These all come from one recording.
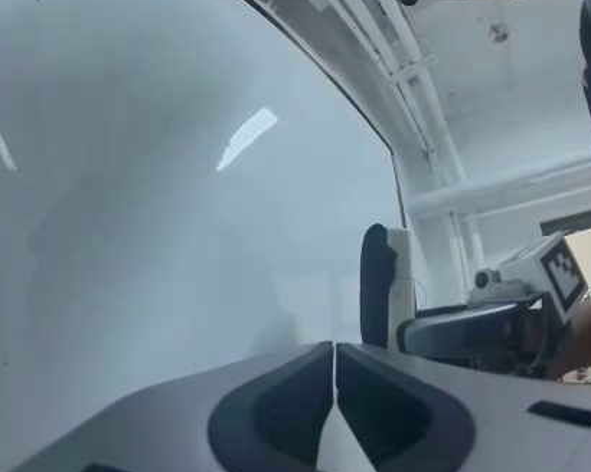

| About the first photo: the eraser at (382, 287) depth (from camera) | 0.14 m |
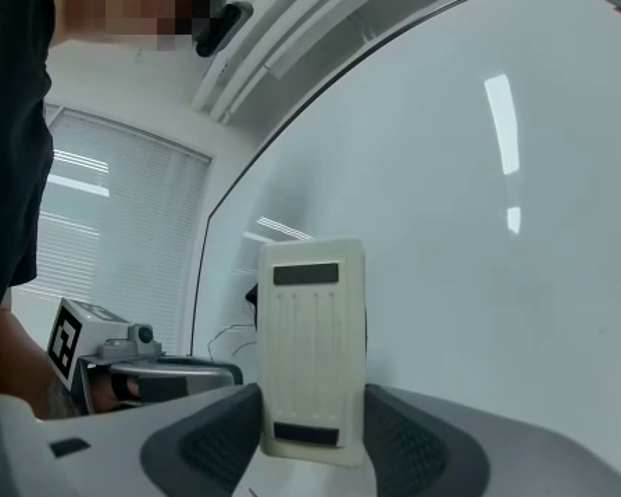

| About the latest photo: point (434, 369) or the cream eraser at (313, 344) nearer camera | the cream eraser at (313, 344) |
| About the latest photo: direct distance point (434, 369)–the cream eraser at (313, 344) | 0.13 m |
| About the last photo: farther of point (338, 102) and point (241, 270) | point (241, 270) |
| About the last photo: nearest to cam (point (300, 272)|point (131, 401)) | point (300, 272) |
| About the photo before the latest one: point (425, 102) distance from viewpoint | 1.54 m |
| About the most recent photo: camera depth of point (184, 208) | 1.24 m |
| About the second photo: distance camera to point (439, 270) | 0.16 m |
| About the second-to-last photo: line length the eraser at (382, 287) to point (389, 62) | 1.76 m |
